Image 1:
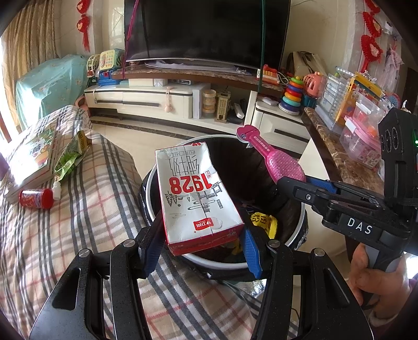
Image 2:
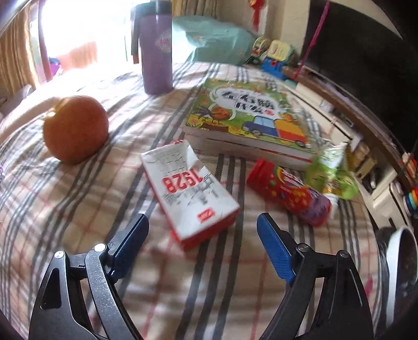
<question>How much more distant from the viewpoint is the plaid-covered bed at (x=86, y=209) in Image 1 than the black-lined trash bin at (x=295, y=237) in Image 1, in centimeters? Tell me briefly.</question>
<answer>About 3.2 cm.</answer>
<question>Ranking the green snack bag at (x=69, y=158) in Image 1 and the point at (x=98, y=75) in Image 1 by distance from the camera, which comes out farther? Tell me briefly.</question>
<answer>Looks like the point at (x=98, y=75) in Image 1.</answer>
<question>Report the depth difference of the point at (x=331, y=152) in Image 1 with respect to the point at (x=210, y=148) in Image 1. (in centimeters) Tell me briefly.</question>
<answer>The point at (x=331, y=152) in Image 1 is farther by 11.3 cm.</answer>
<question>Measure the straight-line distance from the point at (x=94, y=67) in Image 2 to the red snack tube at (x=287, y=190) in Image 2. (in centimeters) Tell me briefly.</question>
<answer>372.4 cm or so.</answer>
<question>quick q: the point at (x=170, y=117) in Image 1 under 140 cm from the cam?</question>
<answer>Yes</answer>
